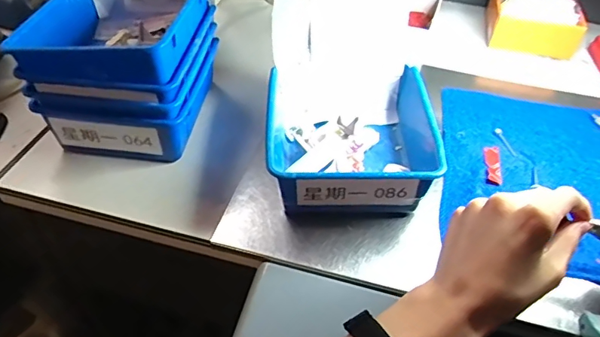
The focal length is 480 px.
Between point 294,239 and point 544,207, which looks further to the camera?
point 294,239

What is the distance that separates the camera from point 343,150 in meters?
0.507

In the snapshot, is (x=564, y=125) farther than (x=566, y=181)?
Yes

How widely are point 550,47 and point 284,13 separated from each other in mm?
467

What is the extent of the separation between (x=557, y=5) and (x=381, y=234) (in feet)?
1.676

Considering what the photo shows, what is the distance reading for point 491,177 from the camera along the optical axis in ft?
1.662

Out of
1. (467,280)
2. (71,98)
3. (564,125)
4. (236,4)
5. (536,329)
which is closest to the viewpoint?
(467,280)

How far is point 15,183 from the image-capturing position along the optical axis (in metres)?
0.478

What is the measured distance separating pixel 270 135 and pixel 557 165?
322mm

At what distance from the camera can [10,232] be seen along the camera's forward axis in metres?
0.608

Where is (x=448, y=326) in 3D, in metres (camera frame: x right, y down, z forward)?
(0.102, 0.110, 0.332)

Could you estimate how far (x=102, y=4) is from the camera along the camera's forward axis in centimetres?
56.2

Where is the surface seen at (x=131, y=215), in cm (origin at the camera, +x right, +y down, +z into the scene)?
(-16.3, 4.5, 46.4)

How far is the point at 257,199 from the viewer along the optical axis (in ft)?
1.589

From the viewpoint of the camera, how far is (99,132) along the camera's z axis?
49.0cm

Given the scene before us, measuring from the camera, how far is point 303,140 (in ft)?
1.680

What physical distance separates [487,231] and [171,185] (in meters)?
0.310

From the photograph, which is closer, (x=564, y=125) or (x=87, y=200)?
(x=87, y=200)

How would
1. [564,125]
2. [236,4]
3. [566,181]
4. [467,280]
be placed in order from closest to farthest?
[467,280] → [566,181] → [564,125] → [236,4]

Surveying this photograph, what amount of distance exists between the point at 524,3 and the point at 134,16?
0.579 m

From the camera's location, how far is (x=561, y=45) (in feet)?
2.396

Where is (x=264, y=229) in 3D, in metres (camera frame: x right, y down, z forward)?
(-0.033, 0.058, 0.456)

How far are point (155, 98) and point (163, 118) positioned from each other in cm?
2.1
